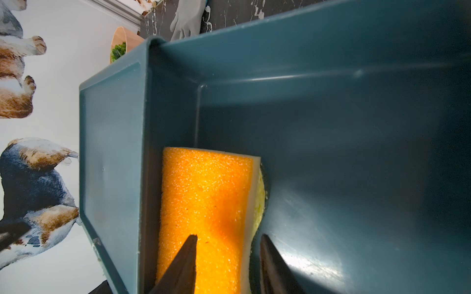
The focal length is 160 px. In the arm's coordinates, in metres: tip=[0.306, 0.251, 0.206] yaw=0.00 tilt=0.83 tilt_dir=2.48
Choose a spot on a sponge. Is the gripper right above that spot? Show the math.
Sponge: pixel (203, 203)
Going straight down, the gripper lands at: (229, 243)
Gap right in the image ~ -0.015 m
Gap up in the image ~ 0.020 m
Image right, in the arm's axes = (cos(yaw), sin(yaw)) = (cos(0.00), sin(0.00)) = (1.000, 0.000)
Image up, in the arm's axes = (-sin(yaw), cos(yaw)) = (0.000, 1.000)
Move = gap right * image right + gap up * image up = -0.015 * (1.000, 0.000) + 0.020 * (0.000, 1.000) = (-0.015, 0.020) m
Target = tip + move = (0.306, 0.251) + (-0.015, 0.020) = (0.291, 0.271) m
Distance to move = sqrt((-0.015)**2 + 0.020**2) = 0.025 m
Lined up (within 0.02 m)? 0.025 >= 0.02, so no
